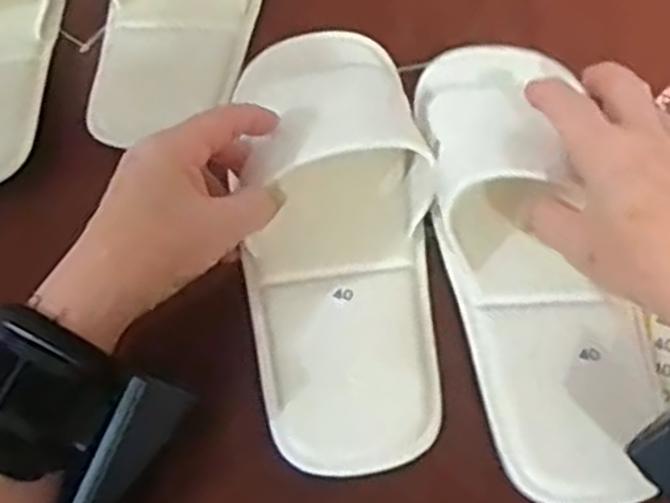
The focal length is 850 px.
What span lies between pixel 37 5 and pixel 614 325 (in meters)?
0.434

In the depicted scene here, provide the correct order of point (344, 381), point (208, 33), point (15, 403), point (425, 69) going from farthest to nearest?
point (208, 33)
point (425, 69)
point (344, 381)
point (15, 403)

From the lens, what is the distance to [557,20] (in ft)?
1.896

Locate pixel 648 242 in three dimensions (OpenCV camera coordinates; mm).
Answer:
(123, -3, 326)

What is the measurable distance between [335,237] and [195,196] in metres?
0.111

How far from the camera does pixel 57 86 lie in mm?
563

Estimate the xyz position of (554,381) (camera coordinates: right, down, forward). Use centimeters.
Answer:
(10.8, 6.4, 41.2)

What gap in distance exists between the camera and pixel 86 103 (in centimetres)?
55.0

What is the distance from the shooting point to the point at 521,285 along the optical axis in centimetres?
43.9

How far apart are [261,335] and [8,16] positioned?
0.315 meters

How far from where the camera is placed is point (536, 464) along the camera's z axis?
1.281 ft

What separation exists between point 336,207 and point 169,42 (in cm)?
18.4

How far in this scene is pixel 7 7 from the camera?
59.6cm

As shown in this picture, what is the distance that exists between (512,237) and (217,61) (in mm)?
242

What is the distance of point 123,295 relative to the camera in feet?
1.257

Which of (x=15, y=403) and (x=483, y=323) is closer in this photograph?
(x=15, y=403)

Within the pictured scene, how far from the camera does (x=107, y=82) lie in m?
0.561

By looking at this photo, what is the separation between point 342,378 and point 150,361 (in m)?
0.095

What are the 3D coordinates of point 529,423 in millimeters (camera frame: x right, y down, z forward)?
(93, 82, 401)

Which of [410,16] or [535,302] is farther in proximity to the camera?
[410,16]

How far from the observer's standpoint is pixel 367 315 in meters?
0.445

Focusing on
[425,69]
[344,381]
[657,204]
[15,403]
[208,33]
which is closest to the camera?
[657,204]

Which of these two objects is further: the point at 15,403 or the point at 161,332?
the point at 161,332
